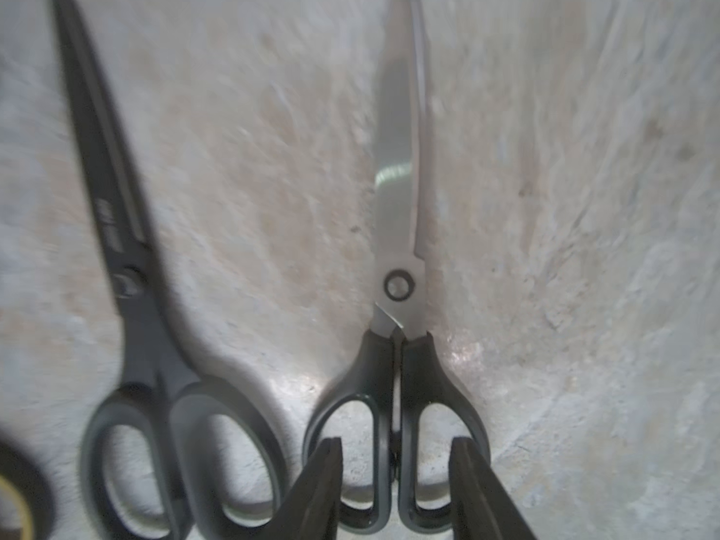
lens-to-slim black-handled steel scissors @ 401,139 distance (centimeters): 10
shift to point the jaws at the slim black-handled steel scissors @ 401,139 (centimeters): right by 0 and up by 7
